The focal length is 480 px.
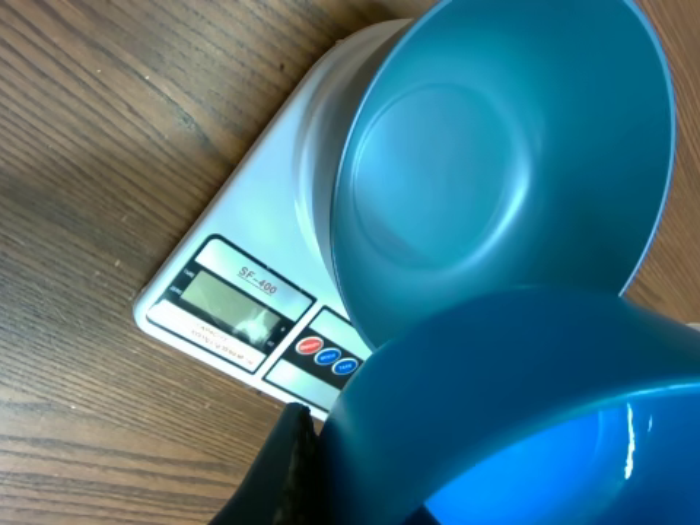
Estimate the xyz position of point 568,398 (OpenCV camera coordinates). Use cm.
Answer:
(3.0, 1.9, 6.5)

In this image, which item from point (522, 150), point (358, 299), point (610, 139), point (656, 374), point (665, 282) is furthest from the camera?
point (665, 282)

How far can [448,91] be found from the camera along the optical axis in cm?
22.6

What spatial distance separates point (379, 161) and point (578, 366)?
169 mm

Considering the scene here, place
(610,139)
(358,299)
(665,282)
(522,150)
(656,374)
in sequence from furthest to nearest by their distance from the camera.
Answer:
(665,282)
(522,150)
(610,139)
(358,299)
(656,374)

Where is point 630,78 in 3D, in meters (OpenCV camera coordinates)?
(0.119, -0.078, 0.202)

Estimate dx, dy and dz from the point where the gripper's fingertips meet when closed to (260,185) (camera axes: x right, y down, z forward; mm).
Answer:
(-39, -70, 126)

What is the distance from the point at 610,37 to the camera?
0.191 metres

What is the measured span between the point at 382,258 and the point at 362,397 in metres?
0.155

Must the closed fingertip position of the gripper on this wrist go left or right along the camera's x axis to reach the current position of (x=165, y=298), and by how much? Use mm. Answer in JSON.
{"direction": "left", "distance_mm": 85}

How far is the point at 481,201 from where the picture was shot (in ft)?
0.845

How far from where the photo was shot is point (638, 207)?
225 millimetres

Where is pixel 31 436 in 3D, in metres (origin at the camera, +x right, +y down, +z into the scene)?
(-0.161, 0.088, 0.232)

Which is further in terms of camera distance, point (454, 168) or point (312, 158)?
point (454, 168)

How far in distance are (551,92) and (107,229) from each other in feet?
0.724

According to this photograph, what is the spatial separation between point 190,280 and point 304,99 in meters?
0.101

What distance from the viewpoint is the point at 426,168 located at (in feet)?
0.781

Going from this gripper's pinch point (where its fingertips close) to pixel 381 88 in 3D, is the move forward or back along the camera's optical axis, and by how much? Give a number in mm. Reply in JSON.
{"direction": "forward", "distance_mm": 108}

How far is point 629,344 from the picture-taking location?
7.3 cm

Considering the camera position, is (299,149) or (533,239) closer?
(299,149)

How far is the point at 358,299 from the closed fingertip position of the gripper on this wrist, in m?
0.112

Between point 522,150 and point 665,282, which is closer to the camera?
point 522,150

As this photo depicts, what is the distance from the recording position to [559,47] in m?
0.206

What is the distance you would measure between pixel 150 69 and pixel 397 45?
0.121m

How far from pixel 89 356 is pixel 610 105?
27.5 cm

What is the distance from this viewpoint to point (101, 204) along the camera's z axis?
21.4cm

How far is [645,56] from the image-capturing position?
0.631 feet
